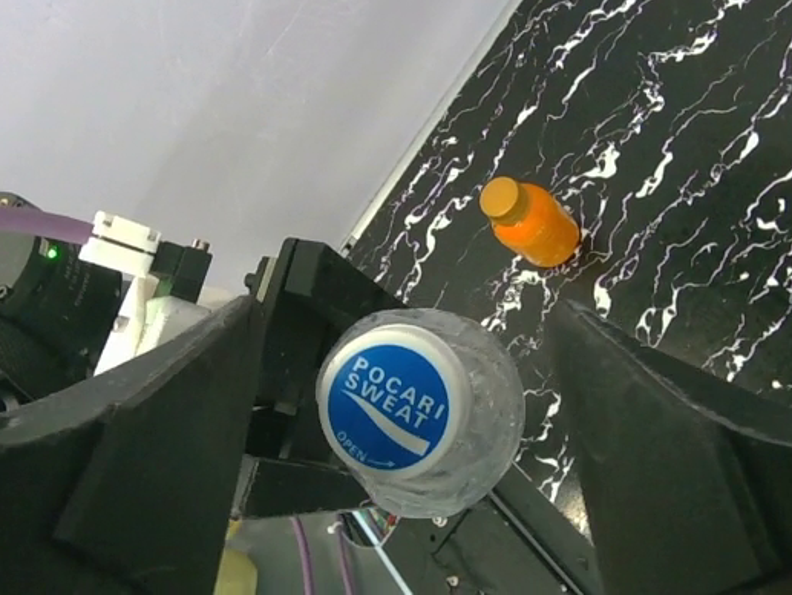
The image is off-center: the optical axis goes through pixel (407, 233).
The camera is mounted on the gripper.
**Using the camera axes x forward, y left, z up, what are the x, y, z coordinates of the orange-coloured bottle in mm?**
(540, -109, 12)

